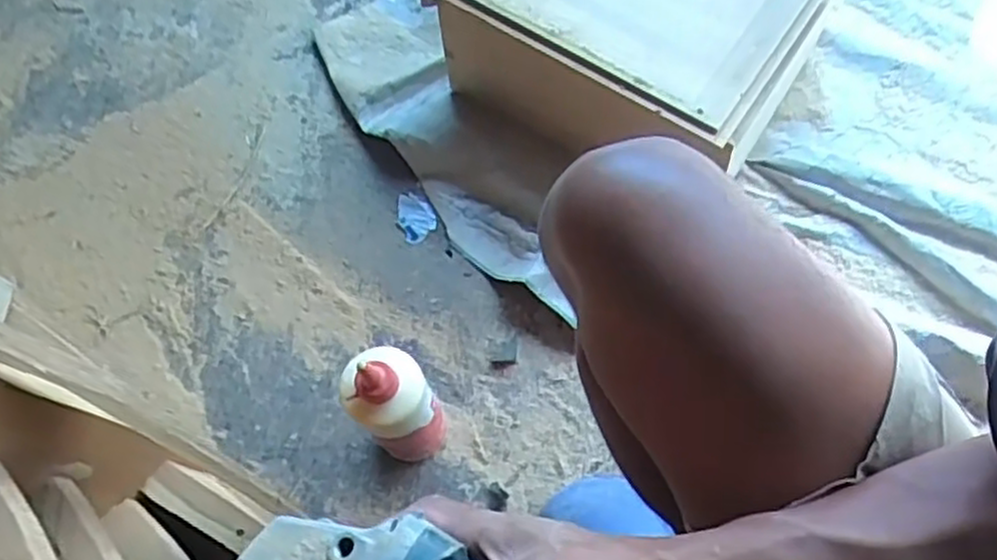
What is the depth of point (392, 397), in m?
0.638
